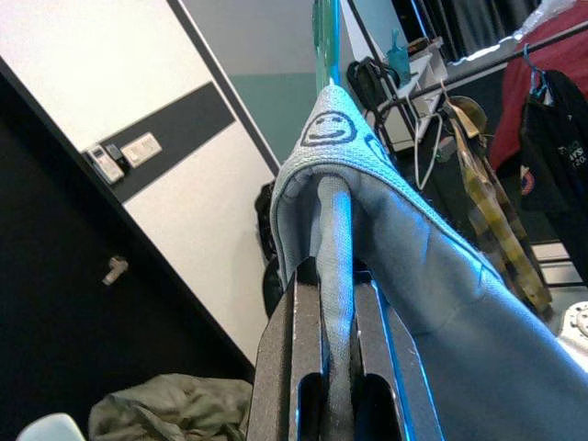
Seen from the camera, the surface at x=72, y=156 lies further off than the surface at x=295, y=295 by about 43.6 in.
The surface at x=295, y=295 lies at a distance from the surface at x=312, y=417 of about 1.0 in.
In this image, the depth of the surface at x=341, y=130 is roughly 4.3 in.
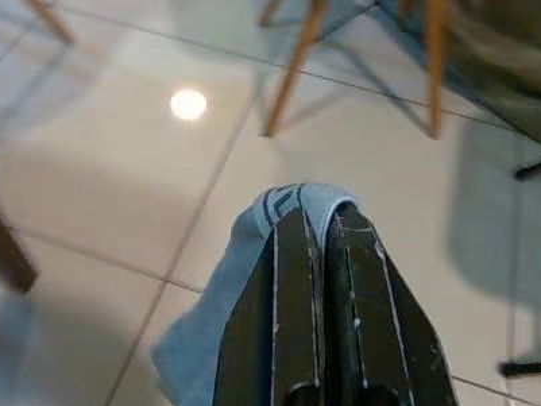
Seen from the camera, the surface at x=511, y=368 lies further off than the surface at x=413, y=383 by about 31.5 in.
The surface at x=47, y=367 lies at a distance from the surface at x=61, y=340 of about 1.6 in.
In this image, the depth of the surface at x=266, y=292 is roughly 3.1 in.
